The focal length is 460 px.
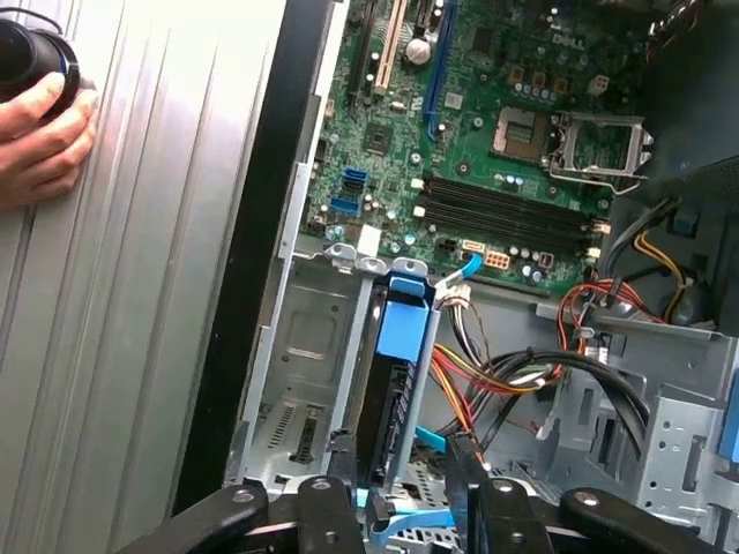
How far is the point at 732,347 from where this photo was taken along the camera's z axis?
23.3 cm

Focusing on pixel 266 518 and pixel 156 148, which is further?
pixel 156 148

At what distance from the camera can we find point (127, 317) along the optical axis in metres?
0.38

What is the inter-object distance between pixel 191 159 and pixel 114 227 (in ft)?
0.28

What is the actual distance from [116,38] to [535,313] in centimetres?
42.0

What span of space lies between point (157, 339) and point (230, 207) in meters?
0.13

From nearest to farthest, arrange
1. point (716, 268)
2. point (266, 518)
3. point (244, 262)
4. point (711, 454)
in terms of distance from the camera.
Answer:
point (266, 518)
point (244, 262)
point (711, 454)
point (716, 268)

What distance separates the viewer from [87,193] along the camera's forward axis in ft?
1.24

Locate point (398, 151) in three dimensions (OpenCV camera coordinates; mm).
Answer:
(24, -106, 370)

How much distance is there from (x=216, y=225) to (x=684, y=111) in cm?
36.7

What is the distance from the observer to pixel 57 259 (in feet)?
1.23

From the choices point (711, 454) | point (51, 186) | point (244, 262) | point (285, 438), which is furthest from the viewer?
point (51, 186)

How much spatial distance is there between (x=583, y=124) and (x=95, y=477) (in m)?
0.51

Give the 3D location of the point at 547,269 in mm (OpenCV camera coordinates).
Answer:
(147, -11, 376)

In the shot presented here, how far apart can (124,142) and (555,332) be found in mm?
398

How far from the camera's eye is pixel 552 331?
390 mm

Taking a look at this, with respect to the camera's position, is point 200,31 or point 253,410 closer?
point 253,410

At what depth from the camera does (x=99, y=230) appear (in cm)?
37.8

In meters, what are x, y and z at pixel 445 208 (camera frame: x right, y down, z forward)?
(0.061, -0.060, 0.366)

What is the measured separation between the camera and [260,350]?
0.700ft

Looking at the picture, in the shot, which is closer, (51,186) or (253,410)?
(253,410)

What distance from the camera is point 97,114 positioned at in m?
0.37

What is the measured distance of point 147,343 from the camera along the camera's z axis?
38.2cm
